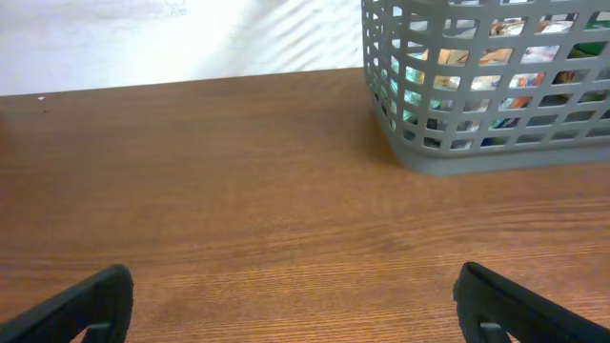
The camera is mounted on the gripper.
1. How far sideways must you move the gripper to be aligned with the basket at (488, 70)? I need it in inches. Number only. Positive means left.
-5.8
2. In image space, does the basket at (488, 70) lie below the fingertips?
no
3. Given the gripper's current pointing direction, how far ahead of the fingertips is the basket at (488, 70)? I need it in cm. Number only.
19.0
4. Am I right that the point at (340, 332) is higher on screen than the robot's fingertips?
no
